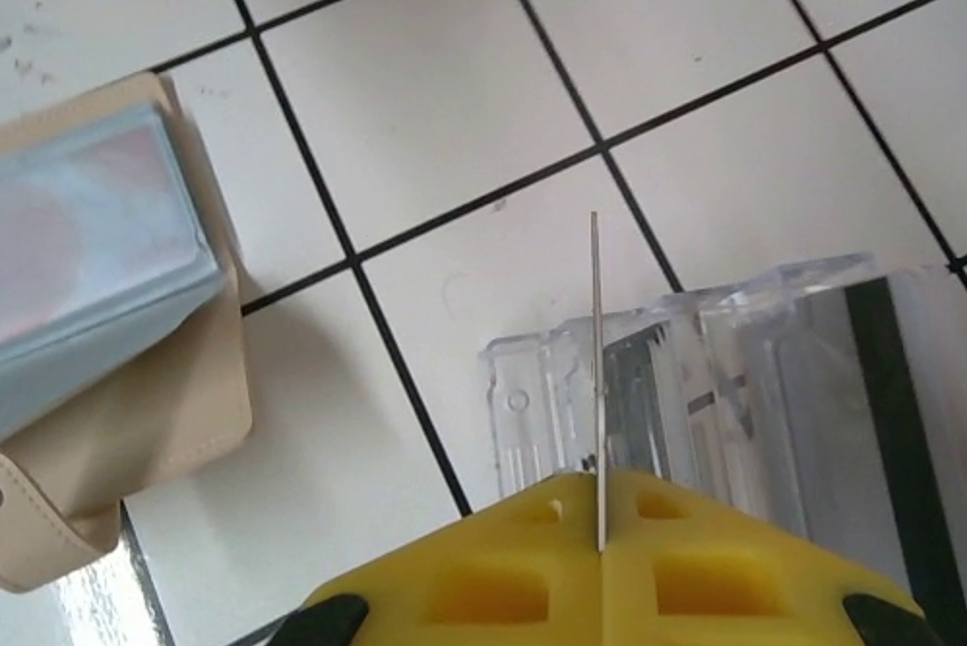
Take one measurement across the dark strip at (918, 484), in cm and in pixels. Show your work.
True size: about 1.0 cm
Edge pixels: (889, 491), (935, 480)
Size in the image = sqrt((935 - 889)^2 + (491 - 480)^2) = 47 px
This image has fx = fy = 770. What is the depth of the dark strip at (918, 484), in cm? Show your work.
Distance from the camera = focal length * true size / size in the image = 770 * 1.0 / 47 = 16.4 cm
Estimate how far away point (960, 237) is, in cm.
28.9
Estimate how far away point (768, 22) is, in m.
0.306
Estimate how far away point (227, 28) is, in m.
0.291
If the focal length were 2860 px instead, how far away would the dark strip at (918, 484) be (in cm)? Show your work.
Distance from the camera = focal length * true size / size in the image = 2860 * 1.0 / 47 = 60.9 cm
